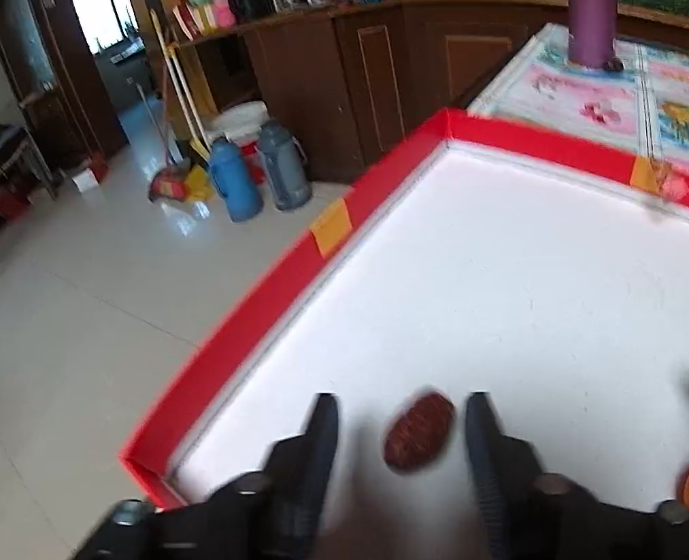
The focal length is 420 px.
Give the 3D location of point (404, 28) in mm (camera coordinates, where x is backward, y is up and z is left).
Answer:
(-1234, 861, -176)

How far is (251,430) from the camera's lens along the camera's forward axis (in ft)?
0.496

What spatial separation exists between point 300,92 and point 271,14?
353 mm

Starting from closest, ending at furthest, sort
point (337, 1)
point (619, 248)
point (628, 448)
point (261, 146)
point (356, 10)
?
point (628, 448) → point (619, 248) → point (356, 10) → point (337, 1) → point (261, 146)

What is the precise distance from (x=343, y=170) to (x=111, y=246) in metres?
1.222

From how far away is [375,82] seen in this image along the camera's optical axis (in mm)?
1365

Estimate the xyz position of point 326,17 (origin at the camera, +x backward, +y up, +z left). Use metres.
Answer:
(-1.175, 0.854, 0.086)

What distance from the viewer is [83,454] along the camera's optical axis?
105.5 centimetres

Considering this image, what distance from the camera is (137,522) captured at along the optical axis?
6.6cm

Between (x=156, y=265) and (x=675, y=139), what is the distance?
175.2 centimetres

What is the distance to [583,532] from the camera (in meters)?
0.054

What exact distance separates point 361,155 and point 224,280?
68.6 centimetres

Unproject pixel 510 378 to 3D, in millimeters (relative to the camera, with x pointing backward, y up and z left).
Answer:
(-143, -36, -61)

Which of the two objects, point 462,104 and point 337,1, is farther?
point 337,1

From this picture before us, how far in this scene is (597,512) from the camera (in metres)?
0.058

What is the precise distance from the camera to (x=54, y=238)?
2.202 meters

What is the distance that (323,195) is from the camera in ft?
5.517

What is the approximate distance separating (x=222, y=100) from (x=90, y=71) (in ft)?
5.963

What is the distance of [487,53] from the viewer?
45.29 inches

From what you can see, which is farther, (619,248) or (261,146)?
(261,146)

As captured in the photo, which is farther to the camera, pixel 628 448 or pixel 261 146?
pixel 261 146

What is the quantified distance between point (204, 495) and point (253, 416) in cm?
3.8

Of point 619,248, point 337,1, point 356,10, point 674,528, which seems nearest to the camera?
point 674,528
